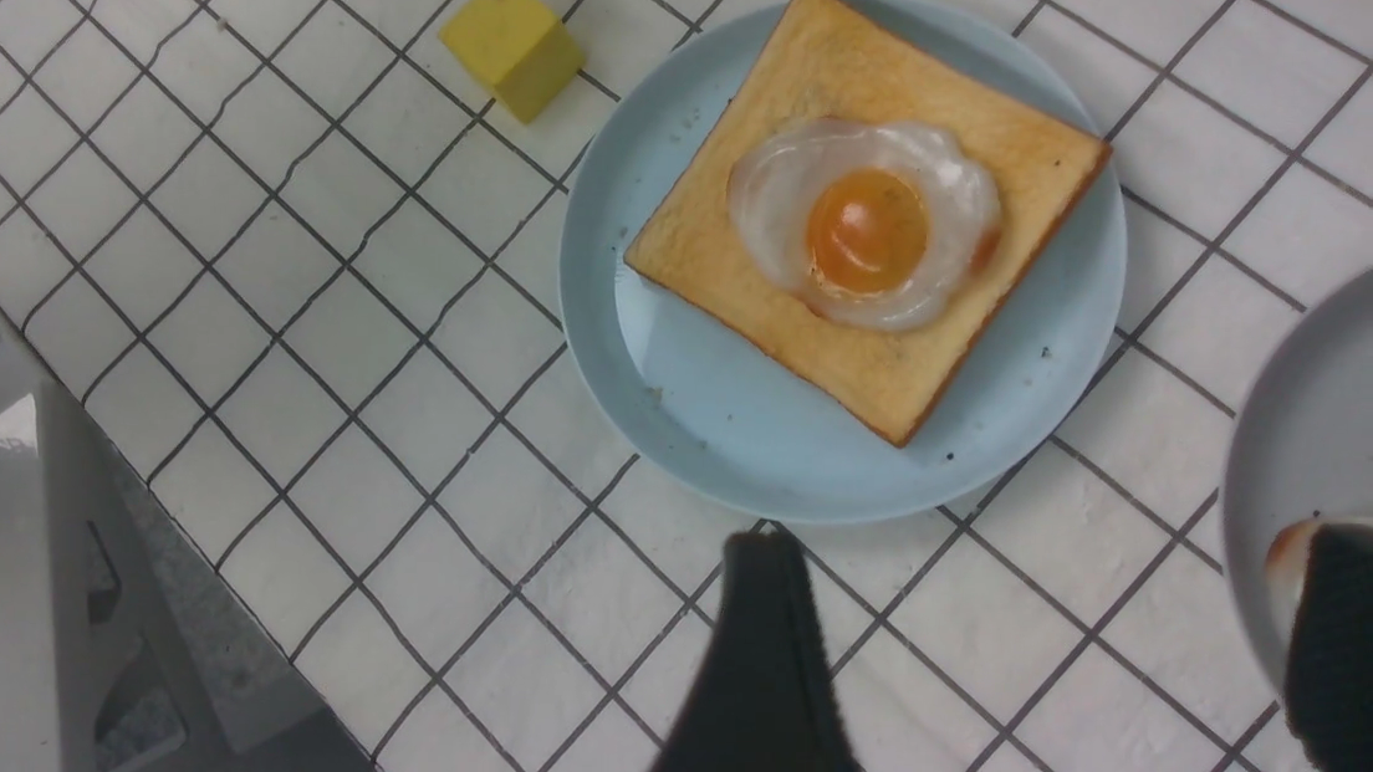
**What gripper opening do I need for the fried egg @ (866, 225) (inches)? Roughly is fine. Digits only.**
3

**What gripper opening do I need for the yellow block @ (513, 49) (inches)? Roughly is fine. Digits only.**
2

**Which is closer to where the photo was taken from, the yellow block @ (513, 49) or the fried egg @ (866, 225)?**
fried egg

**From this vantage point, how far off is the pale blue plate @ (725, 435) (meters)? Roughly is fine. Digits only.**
0.39

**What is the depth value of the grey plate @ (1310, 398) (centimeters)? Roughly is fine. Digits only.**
34

